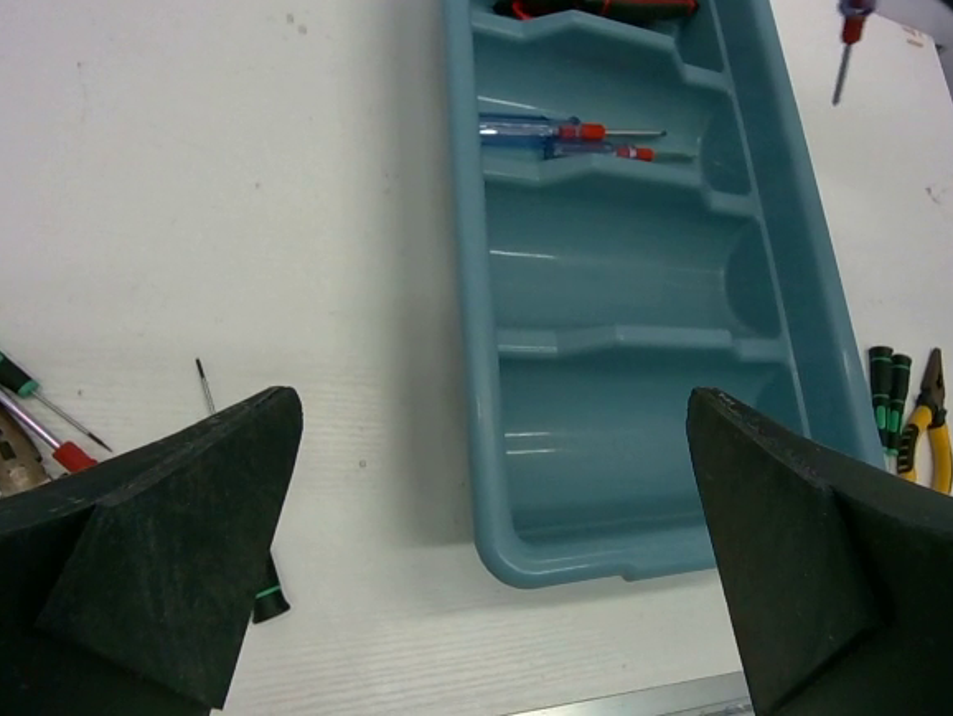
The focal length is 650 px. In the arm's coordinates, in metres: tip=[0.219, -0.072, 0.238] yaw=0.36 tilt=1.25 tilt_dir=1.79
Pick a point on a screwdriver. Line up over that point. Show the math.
Screwdriver: pixel (2, 370)
Going straight down, the gripper lands at: (335, 489)
Error right in the picture: about -0.168 m
Error up in the picture: about 0.050 m
Picture right, in the arm's axes = (cos(yaw), sin(yaw)) = (cos(0.36), sin(0.36)) = (0.936, 0.352)
Picture up, in the arm's axes = (-sin(yaw), cos(yaw)) = (-0.352, 0.936)
Move = error right * picture right + error up * picture up = -0.168 * (0.936, 0.352) + 0.050 * (-0.352, 0.936) = (-0.175, -0.012) m
New position = tip + move = (0.219, -0.072) + (-0.175, -0.012) = (0.044, -0.084) m
Distance to move = sqrt((-0.175)^2 + (-0.012)^2) = 0.175 m
Lined up before the move (within 0.02 m)? 0.175 >= 0.02, so no
